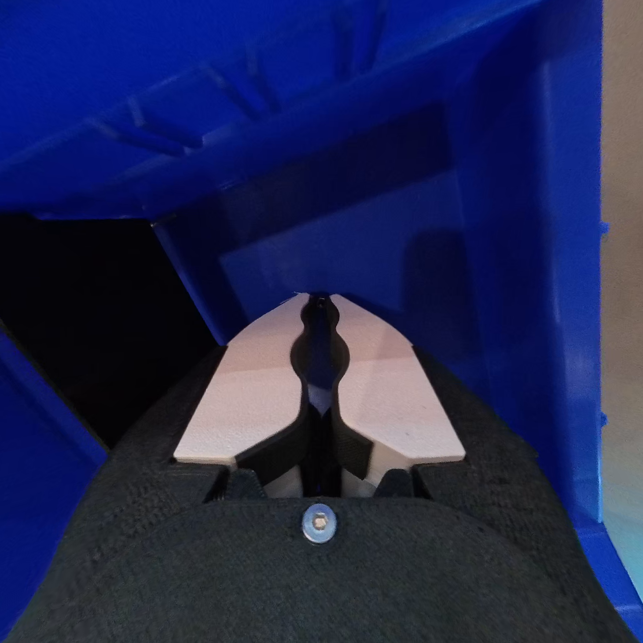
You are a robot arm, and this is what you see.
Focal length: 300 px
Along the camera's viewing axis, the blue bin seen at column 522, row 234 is 10 cm out.
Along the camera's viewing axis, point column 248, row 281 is 14 cm out.
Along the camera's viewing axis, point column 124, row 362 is 9 cm out.
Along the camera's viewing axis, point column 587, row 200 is 8 cm out.
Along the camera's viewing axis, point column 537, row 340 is 11 cm out.
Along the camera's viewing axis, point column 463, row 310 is 14 cm out.
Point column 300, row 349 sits 10 cm from the camera.
